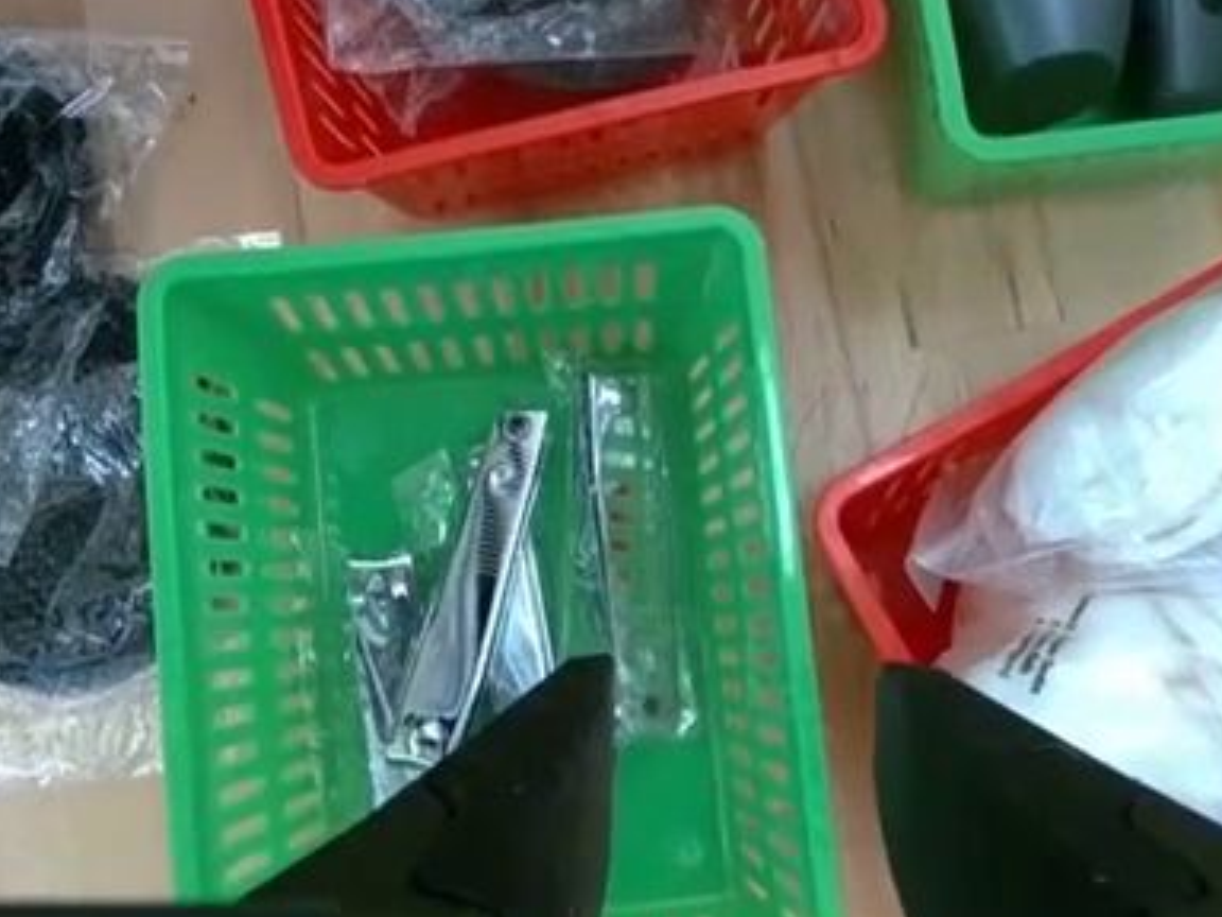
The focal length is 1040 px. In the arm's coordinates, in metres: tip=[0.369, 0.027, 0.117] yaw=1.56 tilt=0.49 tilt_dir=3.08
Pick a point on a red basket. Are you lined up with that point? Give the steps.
Red basket: at (513, 144)
Spot straight below the gripper: (678, 671)
Gap right in the picture ≈ -0.033 m
Gap up in the picture ≈ 0.097 m
Picture right, in the arm's axes = (cos(yaw), sin(yaw)) = (cos(1.56), sin(1.56)) = (0.011, 1.000)
Picture up, in the arm's axes = (-sin(yaw), cos(yaw)) = (-1.000, 0.011)
Move = gap right × picture right + gap up × picture up = -0.033 × (0.011, 1.000) + 0.097 × (-1.000, 0.011) = (-0.097, -0.032) m
Goal = tip + move = (0.369, 0.027) + (-0.097, -0.032) = (0.272, -0.005) m
Distance to move = √((-0.097)² + (-0.032)²) = 0.102 m
Lined up (within 0.02 m)? 0.102 ≥ 0.02, so no
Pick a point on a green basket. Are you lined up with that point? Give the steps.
Green basket: at (338, 355)
Spot straight below the gripper: (678, 671)
Gap right in the picture ≈ -0.072 m
Gap up in the picture ≈ 0.065 m
Picture right, in the arm's axes = (cos(yaw), sin(yaw)) = (cos(1.56), sin(1.56)) = (0.011, 1.000)
Picture up, in the arm's axes = (-sin(yaw), cos(yaw)) = (-1.000, 0.011)
Move = gap right × picture right + gap up × picture up = -0.072 × (0.011, 1.000) + 0.065 × (-1.000, 0.011) = (-0.066, -0.071) m
Goal = tip + move = (0.369, 0.027) + (-0.066, -0.071) = (0.303, -0.044) m
Distance to move = √((-0.066)² + (-0.071)²) = 0.097 m
Lined up (within 0.02 m)? 0.097 ≥ 0.02, so no
